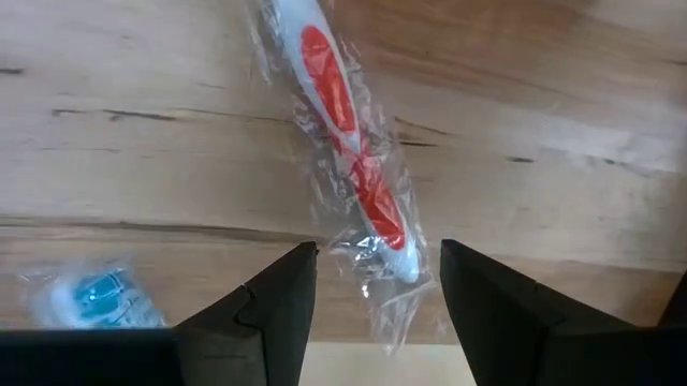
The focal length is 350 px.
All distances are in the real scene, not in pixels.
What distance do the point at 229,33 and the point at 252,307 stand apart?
7.4 cm

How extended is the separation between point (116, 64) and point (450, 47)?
0.318 ft

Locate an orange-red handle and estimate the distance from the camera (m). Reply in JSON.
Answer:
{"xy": [354, 145], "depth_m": 0.108}

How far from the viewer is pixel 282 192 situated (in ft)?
0.372

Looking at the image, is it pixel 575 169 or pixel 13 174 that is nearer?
pixel 13 174

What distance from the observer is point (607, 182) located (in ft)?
0.456

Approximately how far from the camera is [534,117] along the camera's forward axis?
12.3 cm

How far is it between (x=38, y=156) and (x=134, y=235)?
33 millimetres

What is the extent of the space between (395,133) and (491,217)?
5.2 cm

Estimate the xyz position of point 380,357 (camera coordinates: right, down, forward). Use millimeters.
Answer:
(13, 68, 144)

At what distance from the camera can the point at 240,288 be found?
73 mm

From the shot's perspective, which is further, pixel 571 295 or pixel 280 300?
pixel 571 295

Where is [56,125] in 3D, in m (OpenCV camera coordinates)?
(-0.081, -0.019, 0.095)

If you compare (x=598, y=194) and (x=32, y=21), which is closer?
(x=32, y=21)

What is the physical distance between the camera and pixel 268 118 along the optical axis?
4.14 inches

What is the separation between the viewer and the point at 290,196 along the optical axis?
11.4 cm

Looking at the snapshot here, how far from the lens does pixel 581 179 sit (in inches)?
5.35

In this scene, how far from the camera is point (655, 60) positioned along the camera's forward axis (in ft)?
0.412
